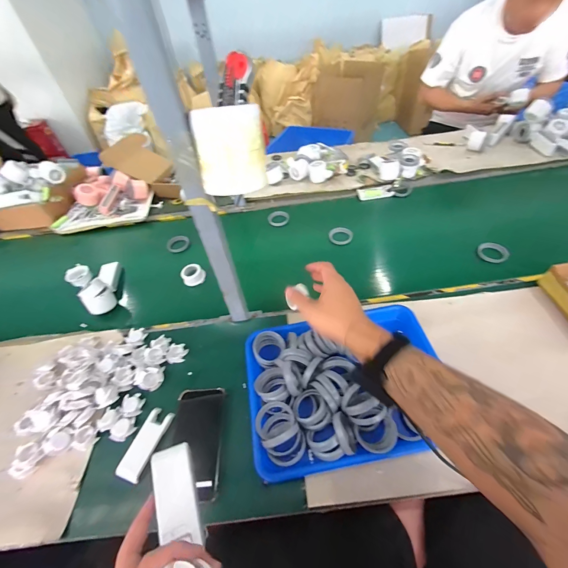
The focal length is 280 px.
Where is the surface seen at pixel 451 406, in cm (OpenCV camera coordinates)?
(16.5, 12.0, 27.5)

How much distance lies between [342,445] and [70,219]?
1.058 m

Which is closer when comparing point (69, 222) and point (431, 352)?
point (431, 352)

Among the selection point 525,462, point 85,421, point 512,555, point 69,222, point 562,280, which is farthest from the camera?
point 69,222

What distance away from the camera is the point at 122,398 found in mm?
520

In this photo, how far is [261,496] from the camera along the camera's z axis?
41.8 cm

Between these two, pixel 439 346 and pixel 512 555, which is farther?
pixel 439 346

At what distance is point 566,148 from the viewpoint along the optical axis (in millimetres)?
962

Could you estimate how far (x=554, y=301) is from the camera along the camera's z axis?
574 millimetres

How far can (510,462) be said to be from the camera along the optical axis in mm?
237

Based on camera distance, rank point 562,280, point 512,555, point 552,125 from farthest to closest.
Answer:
point 552,125 → point 562,280 → point 512,555

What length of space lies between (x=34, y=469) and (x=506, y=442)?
665 millimetres

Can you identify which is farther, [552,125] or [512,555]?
[552,125]

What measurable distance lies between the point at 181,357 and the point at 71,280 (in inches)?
16.98

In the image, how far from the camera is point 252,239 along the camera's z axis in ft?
2.706

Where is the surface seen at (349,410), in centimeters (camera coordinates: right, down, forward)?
(10.1, 19.6, 43.0)

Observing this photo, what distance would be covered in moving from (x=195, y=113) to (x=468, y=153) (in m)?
1.123

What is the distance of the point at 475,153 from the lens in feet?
3.428

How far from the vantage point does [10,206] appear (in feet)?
3.037

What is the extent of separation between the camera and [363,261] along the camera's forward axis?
2.692 ft

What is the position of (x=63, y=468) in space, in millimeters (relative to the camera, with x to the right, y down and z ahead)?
(-364, 304, 460)

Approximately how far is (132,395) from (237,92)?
528 mm

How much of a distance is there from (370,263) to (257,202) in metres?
0.413
